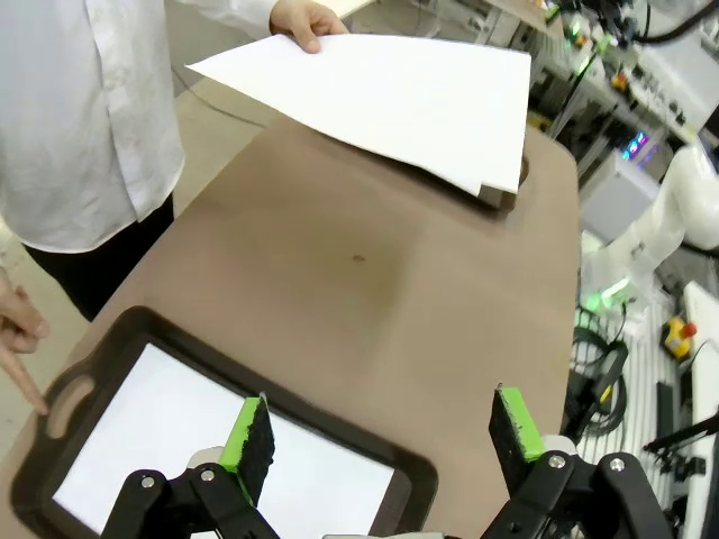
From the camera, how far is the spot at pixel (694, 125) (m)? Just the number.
1.547
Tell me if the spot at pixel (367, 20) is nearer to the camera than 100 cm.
No
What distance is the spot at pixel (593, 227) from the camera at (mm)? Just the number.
2057
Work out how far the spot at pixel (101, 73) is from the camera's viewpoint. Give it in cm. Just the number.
34.8
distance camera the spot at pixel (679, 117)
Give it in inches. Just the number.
65.0
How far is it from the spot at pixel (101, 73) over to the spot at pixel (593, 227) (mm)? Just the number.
2372
